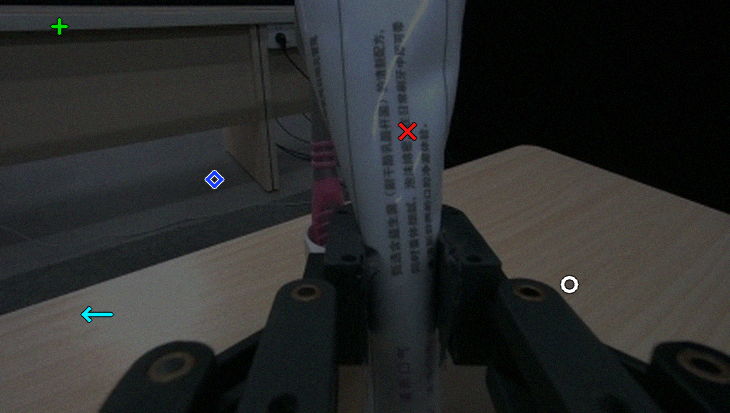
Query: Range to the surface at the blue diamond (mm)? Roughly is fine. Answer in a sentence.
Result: The surface at the blue diamond is at a depth of 1705 mm.
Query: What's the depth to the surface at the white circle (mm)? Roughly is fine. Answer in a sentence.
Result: In camera coordinates, the surface at the white circle has a depth of 262 mm.
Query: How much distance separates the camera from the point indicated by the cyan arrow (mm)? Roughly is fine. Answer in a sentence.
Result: Seen from the camera, the point indicated by the cyan arrow lies at a depth of 226 mm.
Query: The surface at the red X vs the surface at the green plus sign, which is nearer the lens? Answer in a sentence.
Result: Comparing how far the surface at the red X and the surface at the green plus sign are from the camera, the nearer is the surface at the red X.
